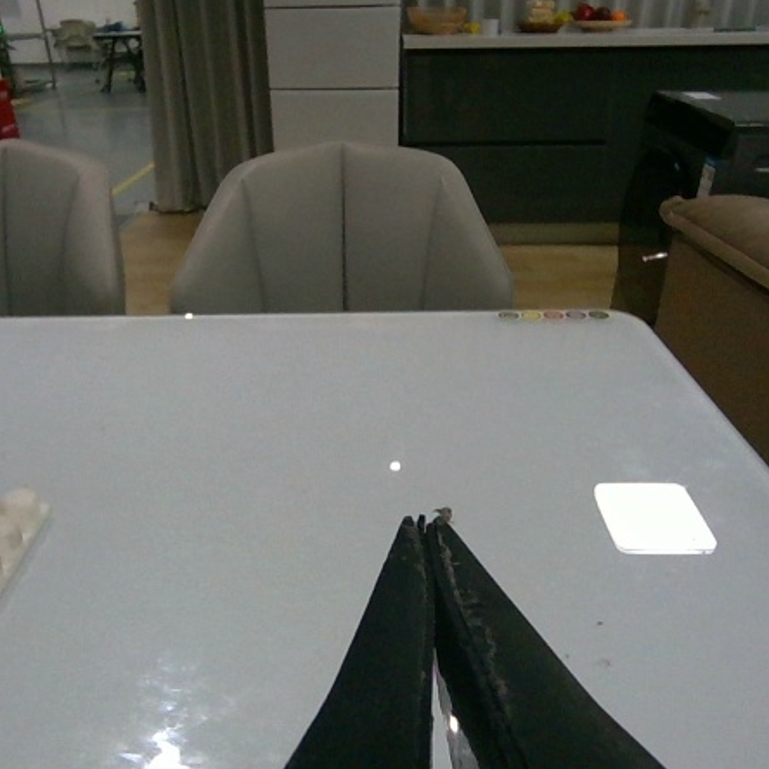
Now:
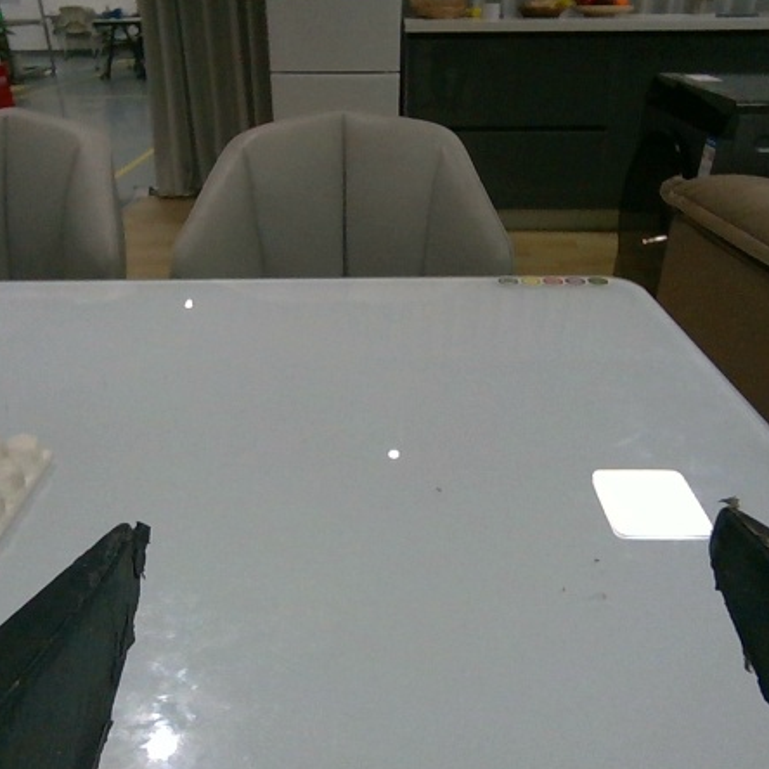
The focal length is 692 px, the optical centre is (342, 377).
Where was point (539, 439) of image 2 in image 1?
[540, 488]
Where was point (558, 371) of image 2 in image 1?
[559, 414]
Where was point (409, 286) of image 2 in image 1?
[409, 321]
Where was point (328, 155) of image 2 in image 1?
[327, 186]
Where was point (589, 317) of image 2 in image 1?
[590, 355]
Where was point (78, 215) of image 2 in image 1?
[77, 248]
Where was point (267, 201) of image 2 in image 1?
[266, 233]
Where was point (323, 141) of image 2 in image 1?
[321, 172]
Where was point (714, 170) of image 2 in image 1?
[713, 190]
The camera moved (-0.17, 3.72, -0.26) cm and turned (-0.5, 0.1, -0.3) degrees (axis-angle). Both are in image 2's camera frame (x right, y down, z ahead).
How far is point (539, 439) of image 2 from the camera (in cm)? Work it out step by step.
Match in image 1: (540, 488)
Lens distortion: small
Corrected for the turn = (540, 488) rotated by (0.5, -0.1, 0.3) degrees = (538, 483)
Disparity in y = 483 - 439 = 44 px
Pixels from centre = 483 - 377 = 106 px
Depth = (focal length * move down - pixels from centre * move ahead) / disparity = (692 * 3.72 - 106 * (-0.26)) / 44 = (2574.24 - (-27.56)) / 44 = 2601.8 / 44 = 59.1 cm
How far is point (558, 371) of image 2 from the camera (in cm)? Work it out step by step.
Match in image 1: (559, 414)
Lens distortion: small
Corrected for the turn = (559, 414) rotated by (0.5, -0.1, 0.3) degrees = (557, 409)
Disparity in y = 409 - 371 = 38 px
Pixels from centre = 409 - 377 = 32 px
Depth = (focal length * move down - pixels from centre * move ahead) / disparity = (692 * 3.72 - 32 * (-0.26)) / 38 = (2574.24 - (-8.32)) / 38 = 2582.56 / 38 = 68.0 cm
